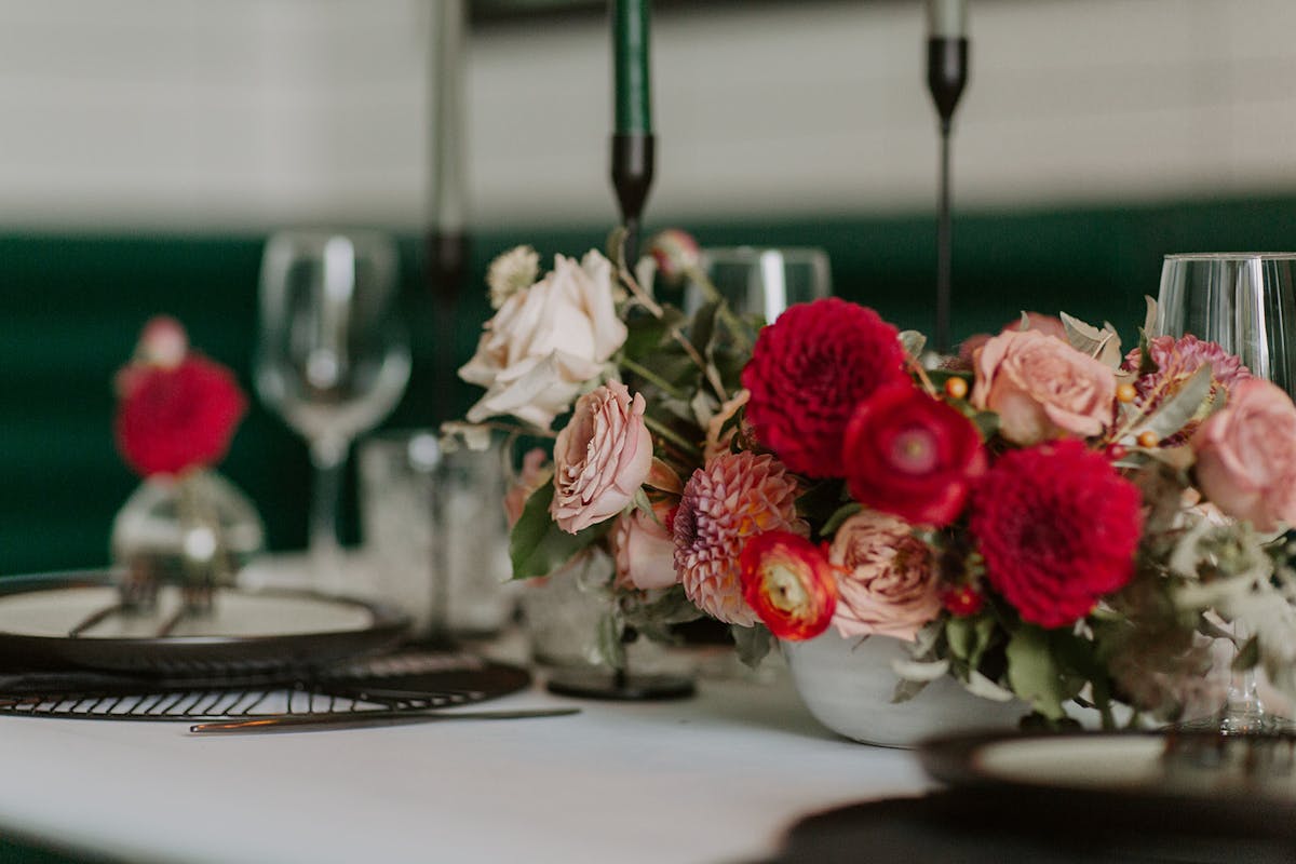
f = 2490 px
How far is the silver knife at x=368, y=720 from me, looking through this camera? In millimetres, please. 1138 millimetres
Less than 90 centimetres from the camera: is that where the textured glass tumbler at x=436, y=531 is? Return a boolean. False
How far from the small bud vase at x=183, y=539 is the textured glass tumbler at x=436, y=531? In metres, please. 0.219 metres
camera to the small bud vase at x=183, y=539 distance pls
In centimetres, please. 157.2 centimetres
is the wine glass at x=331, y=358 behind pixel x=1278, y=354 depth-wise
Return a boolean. True
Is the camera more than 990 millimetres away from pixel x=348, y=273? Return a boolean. True
